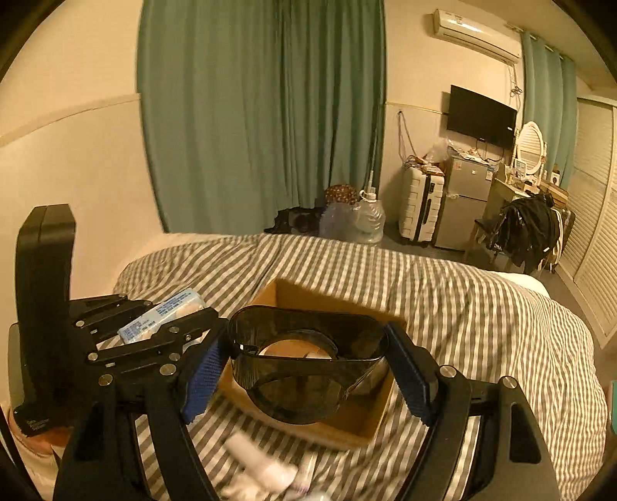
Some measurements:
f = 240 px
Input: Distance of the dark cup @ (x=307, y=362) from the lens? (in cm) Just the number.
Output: 9.4
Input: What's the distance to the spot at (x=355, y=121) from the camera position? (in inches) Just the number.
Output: 66.9
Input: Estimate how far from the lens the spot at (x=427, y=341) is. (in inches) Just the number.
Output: 13.7
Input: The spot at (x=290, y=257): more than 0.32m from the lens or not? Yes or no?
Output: yes
